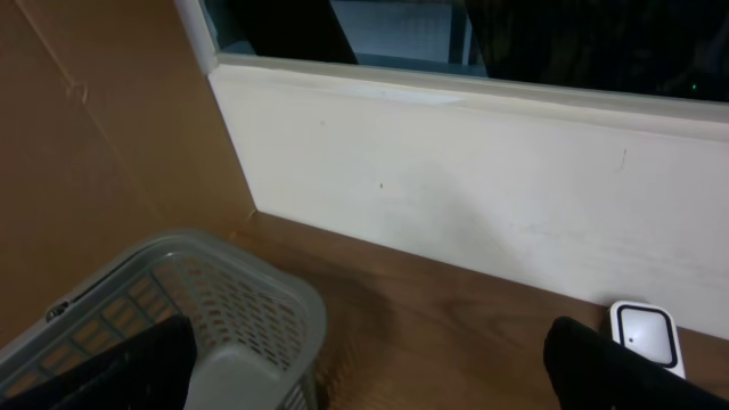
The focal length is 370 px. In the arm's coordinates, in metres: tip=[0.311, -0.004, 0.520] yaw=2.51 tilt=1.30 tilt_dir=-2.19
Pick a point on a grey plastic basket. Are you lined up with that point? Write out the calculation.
Grey plastic basket: at (254, 309)
Going straight down, the gripper lands: below the image
Offset right in the image ≈ -0.171 m
Offset up in the image ≈ 0.234 m
Image right, in the arm's axes = (cos(yaw), sin(yaw)) = (cos(2.51), sin(2.51)) = (-0.807, 0.590)
Image up, in the arm's axes = (-sin(yaw), cos(yaw)) = (-0.590, -0.807)
Move = offset right · image right + offset up · image up = -0.171 · (-0.807, 0.590) + 0.234 · (-0.590, -0.807) = (0.000, -0.290) m
Target = tip + move = (0.311, -0.004) + (0.000, -0.290) = (0.311, -0.294) m
Distance to move = √(0.000² + (-0.290)²) = 0.290 m
Lined up (within 0.02 m)? 0.290 ≥ 0.02, so no
